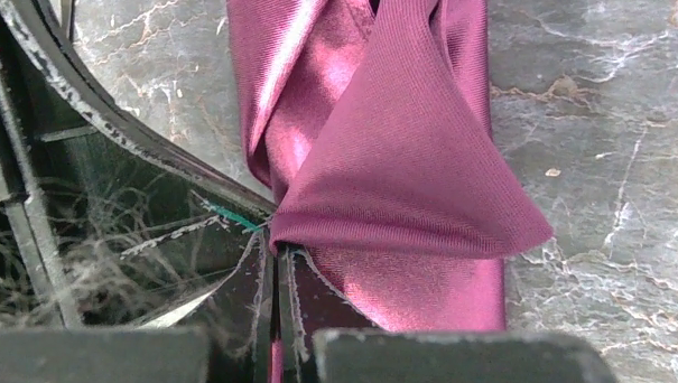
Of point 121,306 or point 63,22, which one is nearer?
point 121,306

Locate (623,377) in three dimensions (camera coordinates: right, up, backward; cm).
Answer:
(7.8, -5.1, -14.3)

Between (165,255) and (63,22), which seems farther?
(63,22)

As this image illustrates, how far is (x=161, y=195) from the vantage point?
14.0cm

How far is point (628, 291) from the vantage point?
13.8 cm

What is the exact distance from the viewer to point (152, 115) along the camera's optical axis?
0.21 meters

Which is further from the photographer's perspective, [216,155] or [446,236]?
[216,155]

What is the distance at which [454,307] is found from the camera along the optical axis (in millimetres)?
154

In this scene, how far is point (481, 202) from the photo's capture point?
130mm

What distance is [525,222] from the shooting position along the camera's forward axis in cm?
13.1

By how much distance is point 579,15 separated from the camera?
0.421ft

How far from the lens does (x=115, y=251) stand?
13.6 cm

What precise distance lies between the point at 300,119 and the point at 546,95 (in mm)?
70

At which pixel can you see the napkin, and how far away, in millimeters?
(393, 141), 131 millimeters

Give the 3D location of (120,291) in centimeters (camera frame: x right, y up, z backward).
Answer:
(-6.4, -3.0, -13.6)

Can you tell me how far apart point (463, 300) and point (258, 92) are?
90 mm
